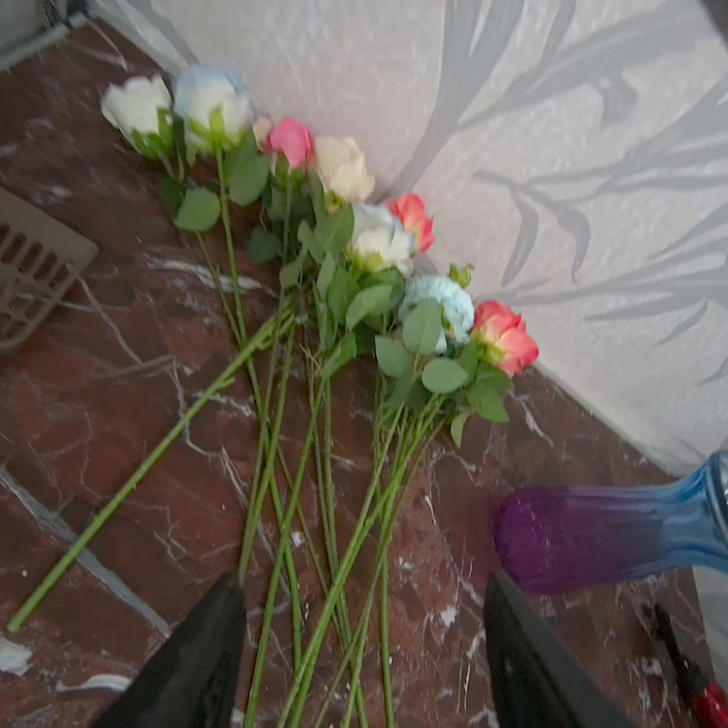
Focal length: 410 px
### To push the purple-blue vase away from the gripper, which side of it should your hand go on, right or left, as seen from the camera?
left

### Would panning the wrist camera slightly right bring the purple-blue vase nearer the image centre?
yes

